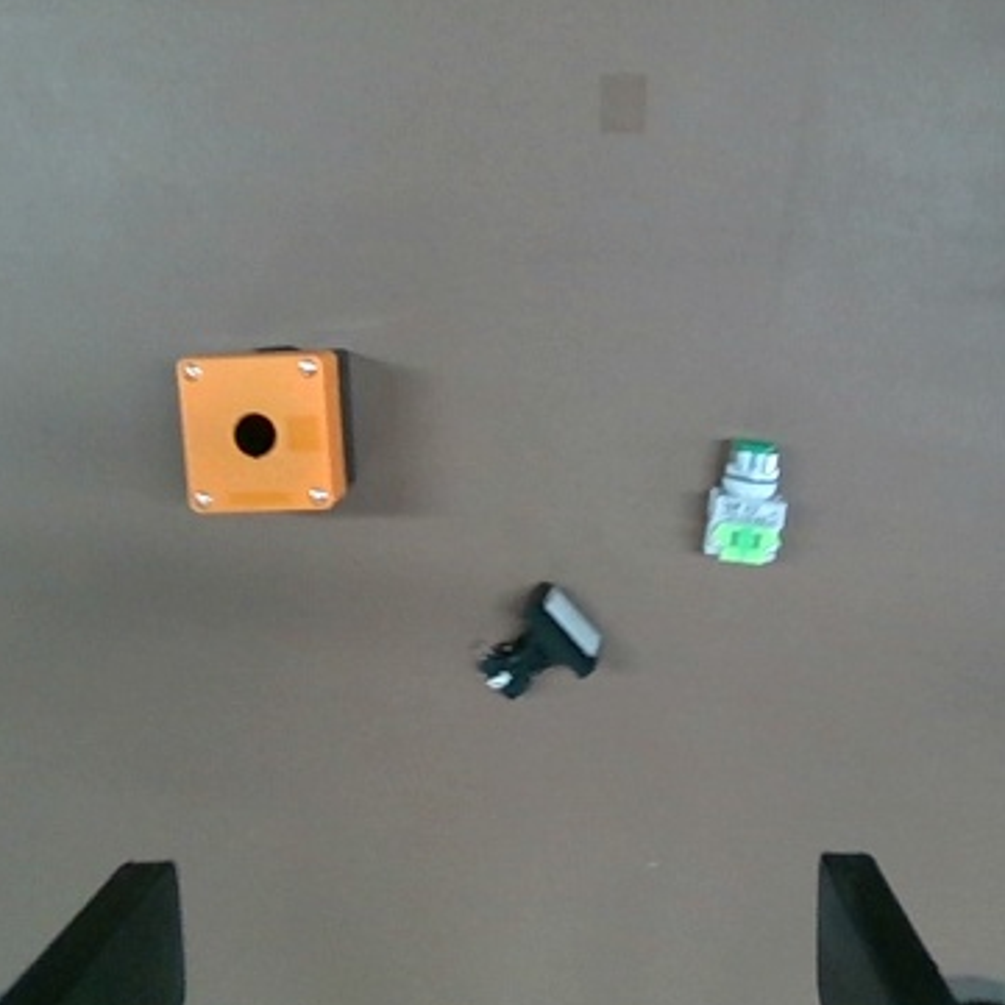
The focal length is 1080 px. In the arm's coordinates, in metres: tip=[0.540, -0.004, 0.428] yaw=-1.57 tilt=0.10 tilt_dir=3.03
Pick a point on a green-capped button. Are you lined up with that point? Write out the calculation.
Green-capped button: at (744, 505)
Where the gripper would land: (564, 436)
Offset right in the image ≈ 0.096 m
Offset up in the image ≈ -0.034 m
Image right, in the arm's axes = (cos(yaw), sin(yaw)) = (cos(-1.57), sin(-1.57)) = (0.001, -1.000)
Image up, in the arm's axes = (-sin(yaw), cos(yaw)) = (1.000, 0.001)
Move = offset right × image right + offset up × image up = 0.096 × (0.001, -1.000) + (-0.034) × (1.000, 0.001) = (-0.034, -0.096) m
Target = tip + move = (0.540, -0.004) + (-0.034, -0.096) = (0.506, -0.100) m
Length of the move = √((-0.034)² + (-0.096)²) = 0.102 m
Lined up (within 0.02 m)? 0.102 ≥ 0.02, so no
